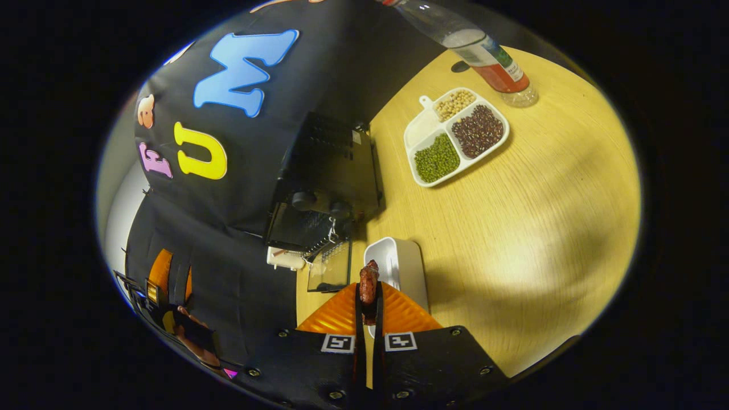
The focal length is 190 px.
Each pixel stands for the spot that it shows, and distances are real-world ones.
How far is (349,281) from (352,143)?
32.6 centimetres

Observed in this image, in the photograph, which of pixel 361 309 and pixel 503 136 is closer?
pixel 361 309

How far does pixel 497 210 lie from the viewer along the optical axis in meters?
0.150

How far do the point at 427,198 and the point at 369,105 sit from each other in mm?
358

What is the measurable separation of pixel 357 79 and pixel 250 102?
311 millimetres

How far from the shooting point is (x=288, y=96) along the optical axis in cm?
36.5

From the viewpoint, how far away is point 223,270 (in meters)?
0.895

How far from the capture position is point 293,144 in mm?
263

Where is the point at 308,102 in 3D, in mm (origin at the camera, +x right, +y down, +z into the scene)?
(-152, -326, 391)

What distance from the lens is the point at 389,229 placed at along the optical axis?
0.295 meters

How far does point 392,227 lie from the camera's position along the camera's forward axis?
0.288 meters

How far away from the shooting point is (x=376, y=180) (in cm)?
36.4

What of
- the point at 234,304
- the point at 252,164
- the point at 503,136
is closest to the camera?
the point at 503,136

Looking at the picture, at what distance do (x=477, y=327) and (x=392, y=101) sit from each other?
0.532 meters

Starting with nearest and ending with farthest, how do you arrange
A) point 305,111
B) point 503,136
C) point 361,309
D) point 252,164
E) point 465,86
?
point 361,309 < point 503,136 < point 465,86 < point 305,111 < point 252,164

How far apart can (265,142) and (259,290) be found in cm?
117.4

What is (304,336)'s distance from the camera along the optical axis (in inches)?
2.37

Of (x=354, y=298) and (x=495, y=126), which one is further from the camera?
(x=495, y=126)

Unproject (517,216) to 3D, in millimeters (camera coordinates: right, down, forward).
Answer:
(148, 8, 129)

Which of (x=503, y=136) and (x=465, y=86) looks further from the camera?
(x=465, y=86)

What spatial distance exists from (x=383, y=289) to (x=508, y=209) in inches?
5.80

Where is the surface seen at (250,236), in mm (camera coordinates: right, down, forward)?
(-613, 167, 826)

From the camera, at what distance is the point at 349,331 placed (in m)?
0.072
